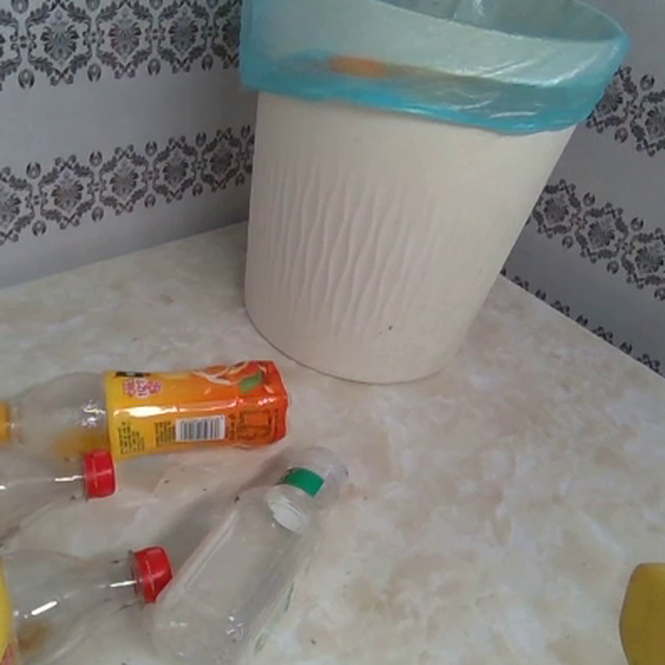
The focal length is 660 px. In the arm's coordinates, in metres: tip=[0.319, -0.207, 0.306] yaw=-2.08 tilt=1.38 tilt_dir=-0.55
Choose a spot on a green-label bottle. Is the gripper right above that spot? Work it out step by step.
Green-label bottle: pixel (247, 565)
Spot straight below the gripper: below the image
Error right in the image ≈ 0.010 m
Error up in the image ≈ 0.166 m
Image right, in the arm's axes = (cos(yaw), sin(yaw)) = (cos(-2.08), sin(-2.08)) = (-0.487, -0.873)
Image up, in the arm's axes = (-sin(yaw), cos(yaw)) = (0.873, -0.487)
Move = error right × image right + error up × image up = 0.010 × (-0.487, -0.873) + 0.166 × (0.873, -0.487) = (0.140, -0.090) m
New position = tip + move = (0.319, -0.207) + (0.140, -0.090) = (0.459, -0.297) m
Distance to move = √(0.140² + (-0.090)²) = 0.166 m
Lined up (within 0.02 m)? 0.166 ≥ 0.02, so no
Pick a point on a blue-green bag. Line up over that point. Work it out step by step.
Blue-green bag: pixel (523, 71)
Spot straight below the gripper: below the image
Error right in the image ≈ 0.128 m
Error up in the image ≈ 0.369 m
Image right, in the arm's axes = (cos(yaw), sin(yaw)) = (cos(-2.08), sin(-2.08)) = (-0.487, -0.873)
Image up, in the arm's axes = (-sin(yaw), cos(yaw)) = (0.873, -0.487)
Move = error right × image right + error up × image up = 0.128 × (-0.487, -0.873) + 0.369 × (0.873, -0.487) = (0.260, -0.291) m
New position = tip + move = (0.319, -0.207) + (0.260, -0.291) = (0.579, -0.498) m
Distance to move = √(0.260² + (-0.291)²) = 0.390 m
Lined up already (within 0.02 m)? 0.390 ≥ 0.02, so no
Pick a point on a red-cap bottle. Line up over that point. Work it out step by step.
Red-cap bottle: pixel (79, 588)
Spot straight below the gripper: below the image
Error right in the image ≈ -0.076 m
Error up in the image ≈ 0.147 m
Image right, in the arm's axes = (cos(yaw), sin(yaw)) = (cos(-2.08), sin(-2.08)) = (-0.487, -0.873)
Image up, in the arm's axes = (-sin(yaw), cos(yaw)) = (0.873, -0.487)
Move = error right × image right + error up × image up = -0.076 × (-0.487, -0.873) + 0.147 × (0.873, -0.487) = (0.165, -0.005) m
New position = tip + move = (0.319, -0.207) + (0.165, -0.005) = (0.484, -0.212) m
Distance to move = √(0.165² + (-0.005)²) = 0.165 m
Lined up already (within 0.02 m)? 0.165 ≥ 0.02, so no
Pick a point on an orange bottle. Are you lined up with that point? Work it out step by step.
Orange bottle: pixel (196, 411)
Spot straight below the gripper: below the image
Error right in the image ≈ -0.034 m
Error up in the image ≈ 0.276 m
Image right, in the arm's axes = (cos(yaw), sin(yaw)) = (cos(-2.08), sin(-2.08)) = (-0.487, -0.873)
Image up, in the arm's axes = (-sin(yaw), cos(yaw)) = (0.873, -0.487)
Move = error right × image right + error up × image up = -0.034 × (-0.487, -0.873) + 0.276 × (0.873, -0.487) = (0.258, -0.105) m
New position = tip + move = (0.319, -0.207) + (0.258, -0.105) = (0.577, -0.312) m
Distance to move = √(0.258² + (-0.105)²) = 0.279 m
Lined up (within 0.02 m)? 0.279 ≥ 0.02, so no
